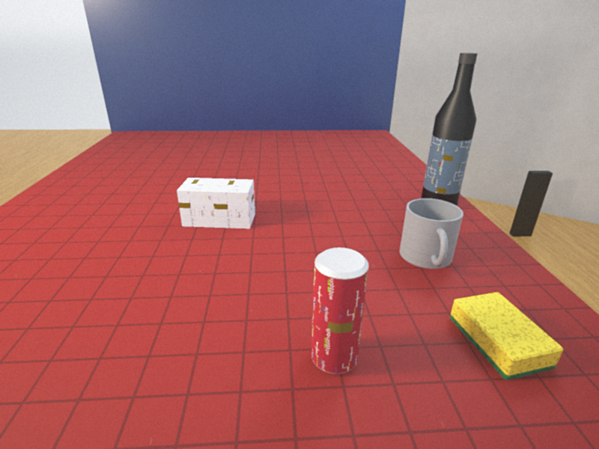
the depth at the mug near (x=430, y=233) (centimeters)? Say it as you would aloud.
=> Fifty-seven centimetres.
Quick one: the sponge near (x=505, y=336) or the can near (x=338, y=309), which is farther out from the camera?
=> The sponge.
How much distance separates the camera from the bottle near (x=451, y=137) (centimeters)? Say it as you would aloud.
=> Seventy-two centimetres.
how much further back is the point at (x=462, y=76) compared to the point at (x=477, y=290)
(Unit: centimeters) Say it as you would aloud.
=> Fourteen centimetres.
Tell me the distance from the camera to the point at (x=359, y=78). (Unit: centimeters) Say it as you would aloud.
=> One hundred thirty-three centimetres.
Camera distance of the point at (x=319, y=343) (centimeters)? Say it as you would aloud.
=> Forty centimetres.
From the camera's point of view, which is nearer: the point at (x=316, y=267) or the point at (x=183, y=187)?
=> The point at (x=316, y=267).
